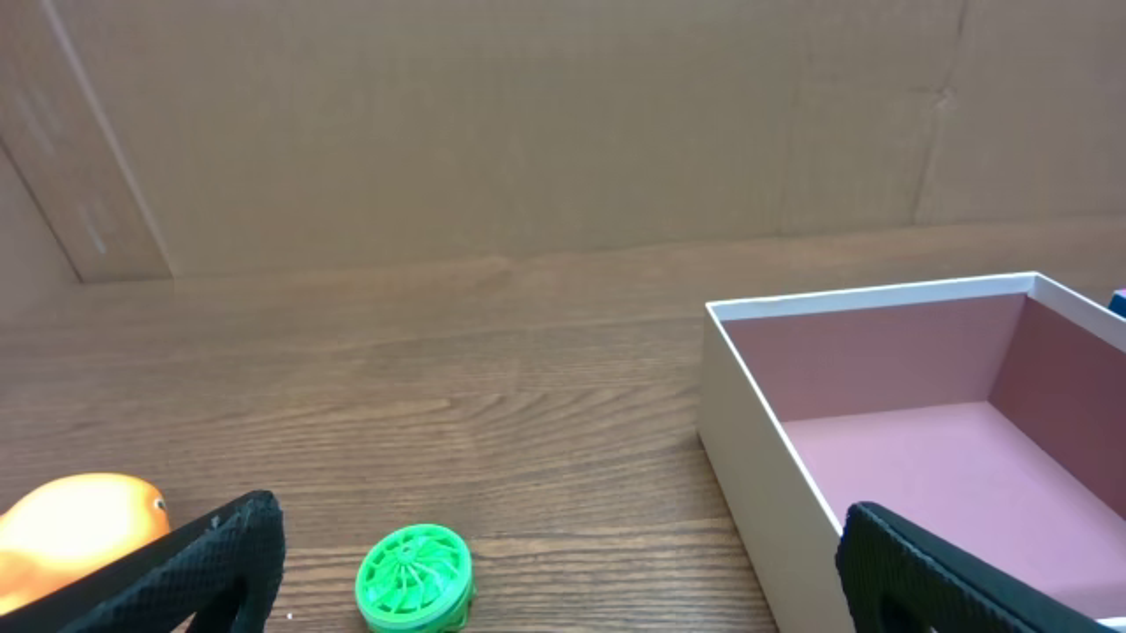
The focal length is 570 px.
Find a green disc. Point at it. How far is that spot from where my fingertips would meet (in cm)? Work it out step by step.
Where the fingertips would meet: pixel (559, 520), depth ≈ 9.5 cm
Green disc: pixel (416, 570), depth ≈ 25.0 cm
Ahead = object depth − fingertip depth = 25.0 − 9.5 = 15.5 cm
Right of the fingertips ≈ -6.5 cm
Down from the fingertips ≈ 7.7 cm
Straight-line distance = √(ahead² + right² + down²) = √(15.5² + (-6.5)² + 7.7²) = 18.5 cm
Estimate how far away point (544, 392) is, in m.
0.397
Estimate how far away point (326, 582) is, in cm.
27.6
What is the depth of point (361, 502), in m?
0.320
